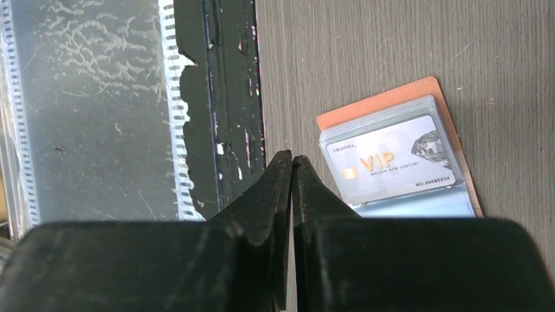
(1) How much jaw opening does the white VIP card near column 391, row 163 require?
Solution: 0.053 m.
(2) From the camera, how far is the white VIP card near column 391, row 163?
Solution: 0.269 m.
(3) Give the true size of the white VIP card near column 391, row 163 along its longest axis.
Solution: 0.089 m.
